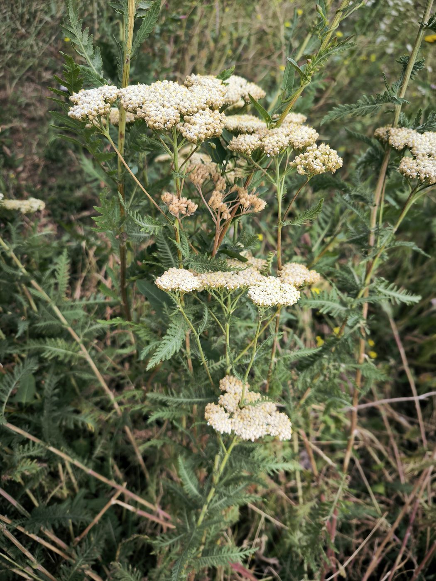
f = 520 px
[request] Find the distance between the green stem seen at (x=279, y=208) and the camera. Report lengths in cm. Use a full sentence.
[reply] From the viewpoint of this photo, the green stem seen at (x=279, y=208) is 26.8 cm away.
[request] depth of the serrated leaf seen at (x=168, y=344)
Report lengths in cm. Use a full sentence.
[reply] The range from the camera to the serrated leaf seen at (x=168, y=344) is 25.3 cm.
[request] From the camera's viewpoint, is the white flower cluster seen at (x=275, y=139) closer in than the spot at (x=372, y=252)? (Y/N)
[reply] Y
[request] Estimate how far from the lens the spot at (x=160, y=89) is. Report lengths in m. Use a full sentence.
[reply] From the viewpoint of this photo, the spot at (x=160, y=89) is 0.252 m away.
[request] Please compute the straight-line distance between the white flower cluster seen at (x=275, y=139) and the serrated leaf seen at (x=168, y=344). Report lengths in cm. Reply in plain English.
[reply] Straight-line distance, the white flower cluster seen at (x=275, y=139) to the serrated leaf seen at (x=168, y=344): 11.3 cm.
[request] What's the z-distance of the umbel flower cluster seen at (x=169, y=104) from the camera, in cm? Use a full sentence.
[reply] From the viewpoint of this photo, the umbel flower cluster seen at (x=169, y=104) is 24.6 cm away.
